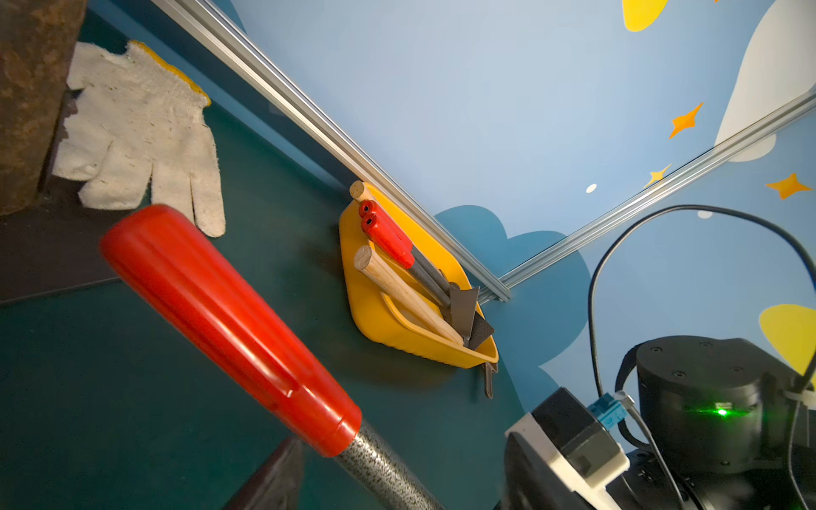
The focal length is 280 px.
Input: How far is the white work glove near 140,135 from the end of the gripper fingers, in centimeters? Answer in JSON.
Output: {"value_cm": 31}
